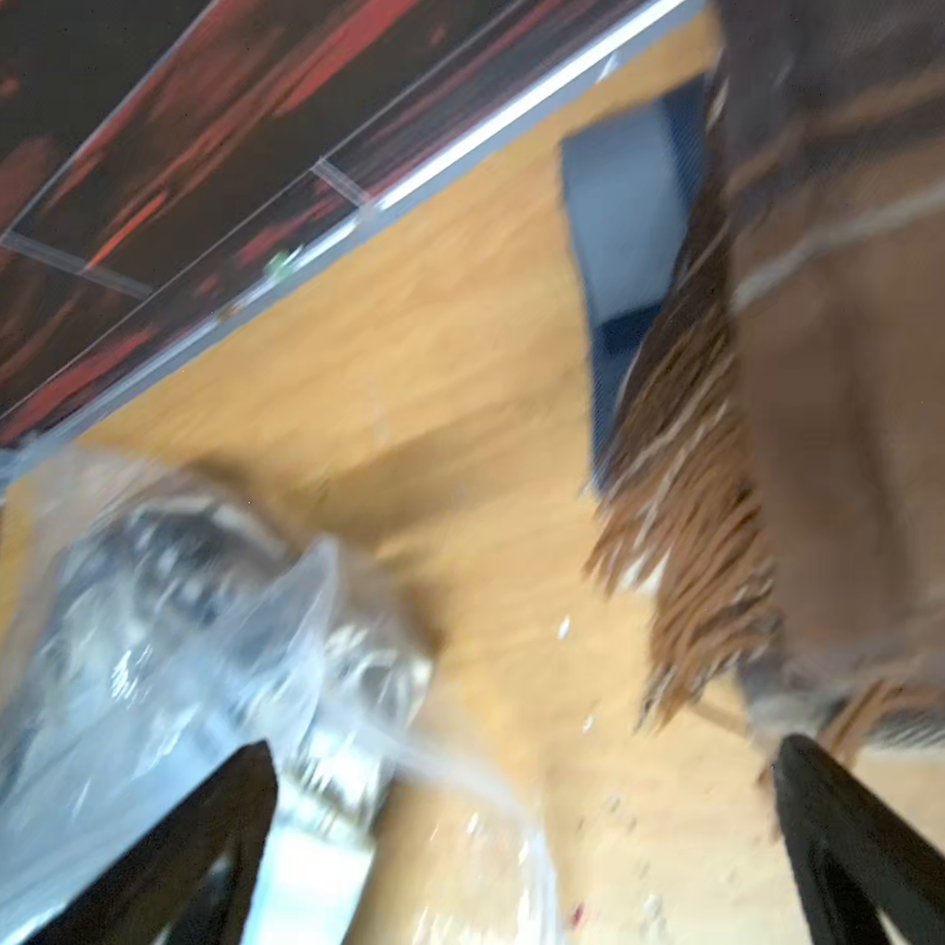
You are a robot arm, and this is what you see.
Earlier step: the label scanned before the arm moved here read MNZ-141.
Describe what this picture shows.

A blurry view from above a wooden surface shows a clear plastic bag with shiny contents, a brown fringed cloth over something dark blue and grey, and a dark panel with red streaks.

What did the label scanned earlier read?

The label read MNZ-141.

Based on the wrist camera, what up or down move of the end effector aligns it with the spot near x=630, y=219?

7.3 centimetres up

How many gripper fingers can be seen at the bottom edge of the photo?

Two gripper fingers can be seen.

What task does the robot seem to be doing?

Possibly tidying or picking up items

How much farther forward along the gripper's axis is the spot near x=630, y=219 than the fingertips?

23.2 centimetres

